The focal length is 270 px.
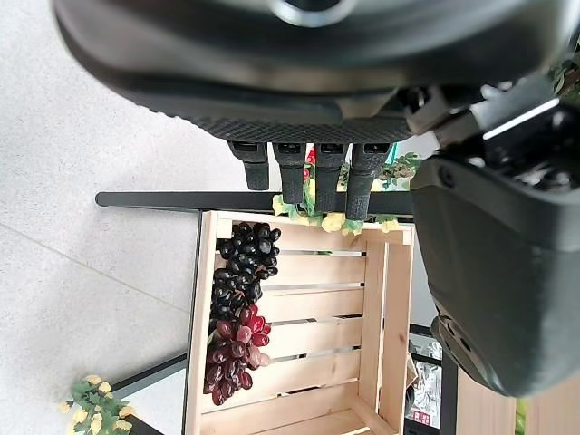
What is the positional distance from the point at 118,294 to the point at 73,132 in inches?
13.94

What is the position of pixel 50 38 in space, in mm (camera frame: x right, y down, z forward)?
(-471, -347, 492)

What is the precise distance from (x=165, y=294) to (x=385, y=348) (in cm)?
57.6

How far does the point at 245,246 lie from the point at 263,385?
245 mm

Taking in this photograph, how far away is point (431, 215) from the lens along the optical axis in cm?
7.2

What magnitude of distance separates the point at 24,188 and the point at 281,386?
1.880 ft

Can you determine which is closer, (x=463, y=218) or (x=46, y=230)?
(x=463, y=218)

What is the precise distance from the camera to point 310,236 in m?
0.498

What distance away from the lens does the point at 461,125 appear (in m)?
0.058

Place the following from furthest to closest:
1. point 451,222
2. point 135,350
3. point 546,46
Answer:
point 135,350
point 451,222
point 546,46

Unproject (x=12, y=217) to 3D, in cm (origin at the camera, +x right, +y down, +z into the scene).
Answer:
(-51.4, -1.6, 47.1)

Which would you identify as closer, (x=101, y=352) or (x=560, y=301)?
(x=560, y=301)

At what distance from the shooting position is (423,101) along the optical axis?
5.9cm

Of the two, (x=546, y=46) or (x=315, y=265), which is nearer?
(x=546, y=46)

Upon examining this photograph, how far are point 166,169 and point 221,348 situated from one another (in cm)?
53.2

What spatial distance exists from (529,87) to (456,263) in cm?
4.0

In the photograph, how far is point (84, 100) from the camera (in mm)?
549

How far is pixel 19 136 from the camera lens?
47.0 cm

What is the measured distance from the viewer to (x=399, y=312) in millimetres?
469

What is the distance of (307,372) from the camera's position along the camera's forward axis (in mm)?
492

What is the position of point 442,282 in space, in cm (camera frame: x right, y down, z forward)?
(3.9, 1.6, 7.9)

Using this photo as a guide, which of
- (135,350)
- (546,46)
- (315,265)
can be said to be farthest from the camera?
(135,350)

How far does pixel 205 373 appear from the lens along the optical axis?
351mm
